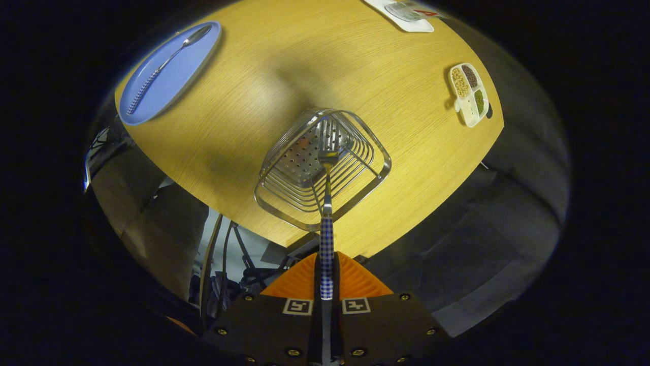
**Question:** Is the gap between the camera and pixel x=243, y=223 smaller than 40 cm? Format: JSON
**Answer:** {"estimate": true}

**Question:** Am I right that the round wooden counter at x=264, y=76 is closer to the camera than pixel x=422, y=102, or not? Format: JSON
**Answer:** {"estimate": true}

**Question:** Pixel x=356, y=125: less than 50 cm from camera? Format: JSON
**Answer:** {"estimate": true}

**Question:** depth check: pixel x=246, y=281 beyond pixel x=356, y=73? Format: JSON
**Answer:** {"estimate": true}

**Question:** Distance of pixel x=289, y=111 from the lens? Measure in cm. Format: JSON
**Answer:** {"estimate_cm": 17.6}

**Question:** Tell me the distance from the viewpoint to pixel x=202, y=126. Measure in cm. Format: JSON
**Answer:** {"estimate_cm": 15.2}

